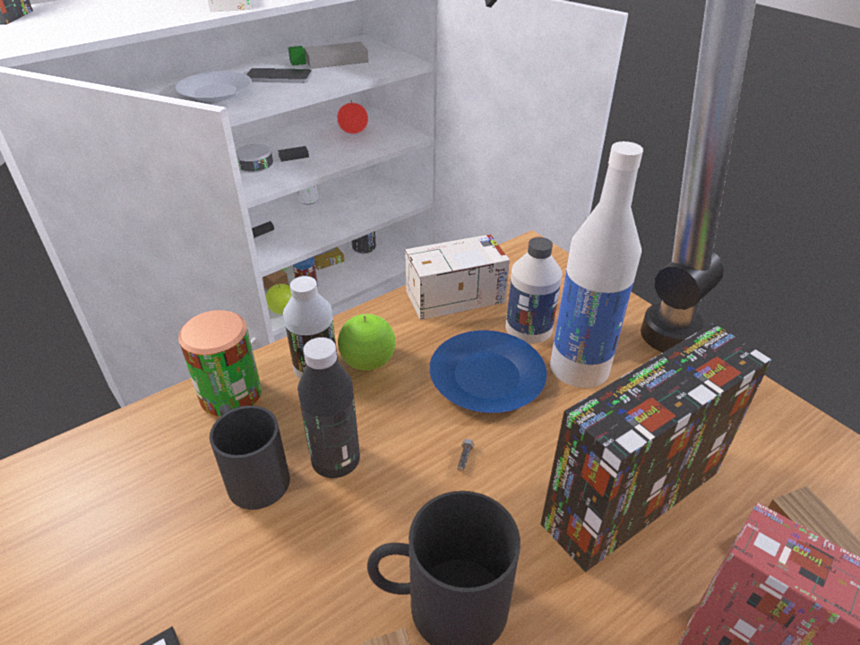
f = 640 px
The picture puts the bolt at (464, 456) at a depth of 0.70 m.
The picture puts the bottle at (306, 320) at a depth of 0.74 m.
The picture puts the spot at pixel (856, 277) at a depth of 2.13 m.
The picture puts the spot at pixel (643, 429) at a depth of 0.52 m.
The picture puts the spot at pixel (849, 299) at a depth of 2.04 m.
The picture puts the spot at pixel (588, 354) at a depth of 0.76 m.
